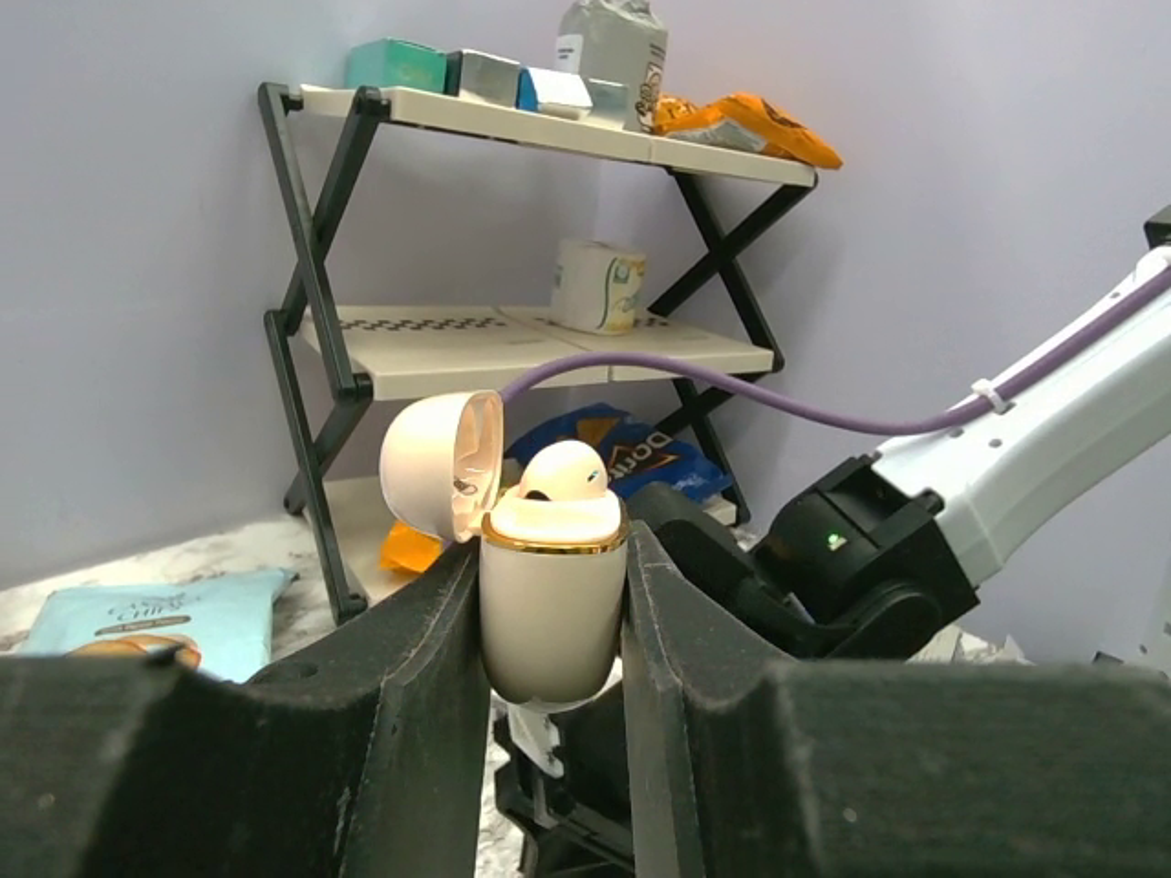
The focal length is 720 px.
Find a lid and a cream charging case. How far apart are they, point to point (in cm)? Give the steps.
Lid: pixel (441, 458), depth ≈ 12.0 cm
Cream charging case: pixel (551, 553), depth ≈ 10.8 cm
Difference in the image plane ≈ 2.4 cm
Depth difference = 12.0 - 10.8 = 1.2 cm
Total distance = √(difference in the image plane² + depth difference²) = √(2.4² + 1.2²) = 2.7 cm
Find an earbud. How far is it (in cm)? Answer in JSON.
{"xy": [568, 471], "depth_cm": 12.8}
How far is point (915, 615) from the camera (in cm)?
29.0
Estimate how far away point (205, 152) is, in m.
0.626
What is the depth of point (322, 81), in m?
0.678
